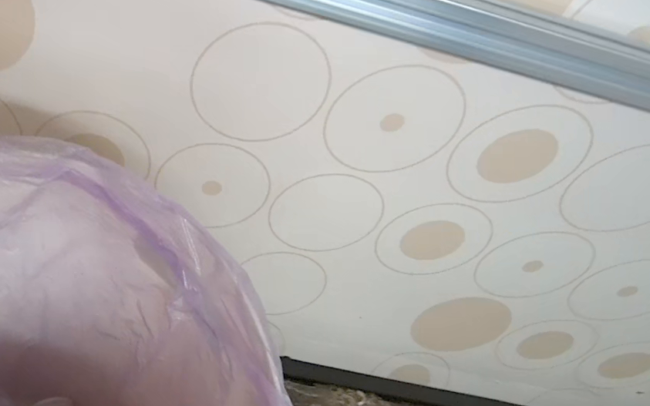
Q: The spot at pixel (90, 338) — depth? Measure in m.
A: 0.387 m
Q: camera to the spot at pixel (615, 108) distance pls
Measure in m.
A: 0.466 m
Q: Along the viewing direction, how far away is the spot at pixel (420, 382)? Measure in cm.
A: 75.9 cm
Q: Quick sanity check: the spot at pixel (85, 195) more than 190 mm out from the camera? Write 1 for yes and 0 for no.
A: 1
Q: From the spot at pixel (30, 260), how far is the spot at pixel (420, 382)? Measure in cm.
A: 56.2 cm
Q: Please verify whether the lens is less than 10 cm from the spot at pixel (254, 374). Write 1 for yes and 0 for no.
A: 0
